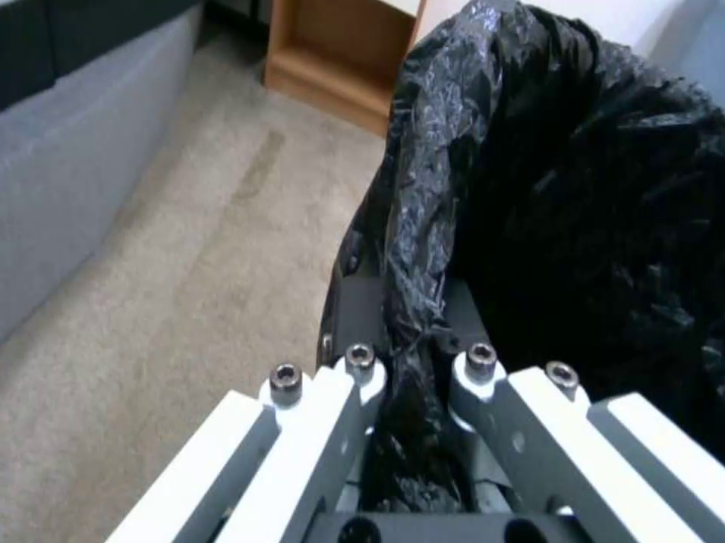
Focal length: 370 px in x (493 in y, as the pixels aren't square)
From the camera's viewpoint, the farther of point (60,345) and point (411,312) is point (60,345).
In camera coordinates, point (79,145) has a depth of 46.4 cm.
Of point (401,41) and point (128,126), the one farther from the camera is point (401,41).
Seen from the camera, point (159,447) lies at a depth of 41.7 cm.
